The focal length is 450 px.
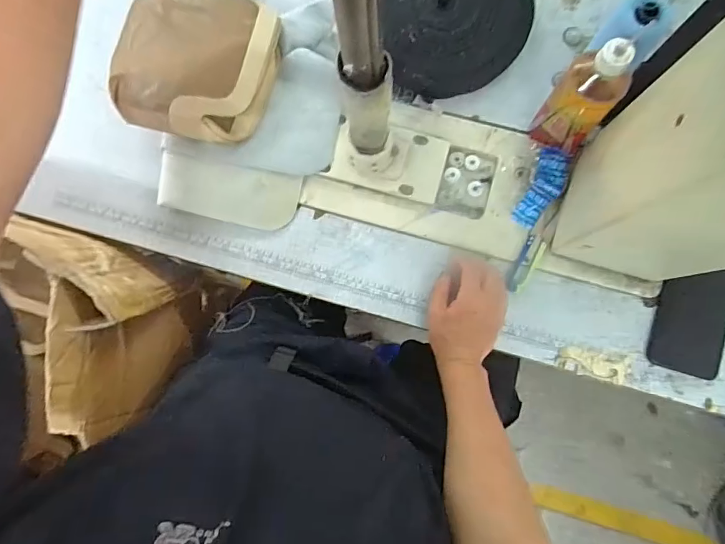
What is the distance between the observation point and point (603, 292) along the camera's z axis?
1.896ft

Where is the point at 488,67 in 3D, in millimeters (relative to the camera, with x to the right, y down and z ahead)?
(172, -278, 603)

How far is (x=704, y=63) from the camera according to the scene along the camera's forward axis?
331 mm

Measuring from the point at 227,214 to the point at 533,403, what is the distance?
1050 mm

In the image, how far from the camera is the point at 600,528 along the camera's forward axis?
4.029 ft

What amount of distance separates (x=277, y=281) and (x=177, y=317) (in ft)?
0.59

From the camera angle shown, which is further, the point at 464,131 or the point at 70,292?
the point at 464,131

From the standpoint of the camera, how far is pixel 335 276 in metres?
0.61

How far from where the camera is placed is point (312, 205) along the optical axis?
0.62m

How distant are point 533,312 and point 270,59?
478 millimetres

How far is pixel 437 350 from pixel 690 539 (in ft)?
3.69

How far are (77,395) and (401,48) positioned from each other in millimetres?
574

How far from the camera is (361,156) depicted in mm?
562

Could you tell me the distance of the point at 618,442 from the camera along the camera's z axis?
1220 mm

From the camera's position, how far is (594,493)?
1221 millimetres

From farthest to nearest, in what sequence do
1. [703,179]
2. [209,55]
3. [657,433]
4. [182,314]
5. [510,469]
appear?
[657,433], [182,314], [209,55], [510,469], [703,179]

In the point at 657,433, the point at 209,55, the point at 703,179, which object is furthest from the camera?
the point at 657,433

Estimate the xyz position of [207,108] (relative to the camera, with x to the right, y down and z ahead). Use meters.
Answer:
(-0.195, -0.207, 0.574)

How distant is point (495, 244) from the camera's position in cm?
59.5

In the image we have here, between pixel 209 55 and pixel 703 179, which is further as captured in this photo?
pixel 209 55

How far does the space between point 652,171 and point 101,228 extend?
65.4 centimetres

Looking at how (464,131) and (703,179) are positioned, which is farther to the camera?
(464,131)

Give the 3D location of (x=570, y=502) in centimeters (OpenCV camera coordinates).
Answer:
(58.0, 64.1, 124.8)
